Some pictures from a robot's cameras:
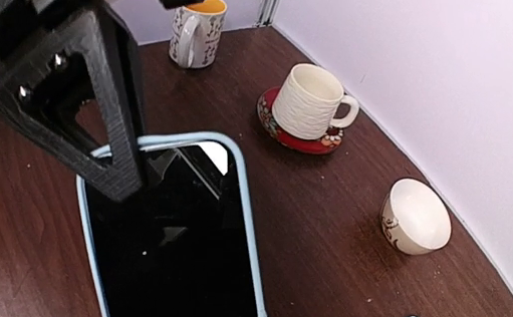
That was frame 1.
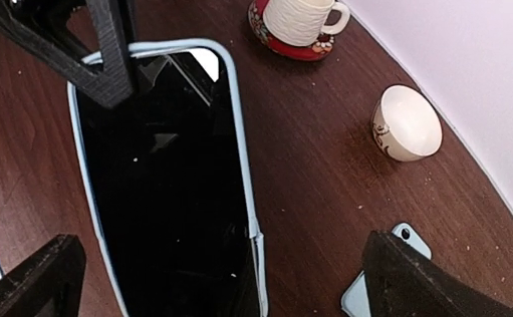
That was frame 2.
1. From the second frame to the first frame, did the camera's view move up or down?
up
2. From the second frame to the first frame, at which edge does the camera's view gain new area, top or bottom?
top
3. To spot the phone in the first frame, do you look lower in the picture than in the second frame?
yes
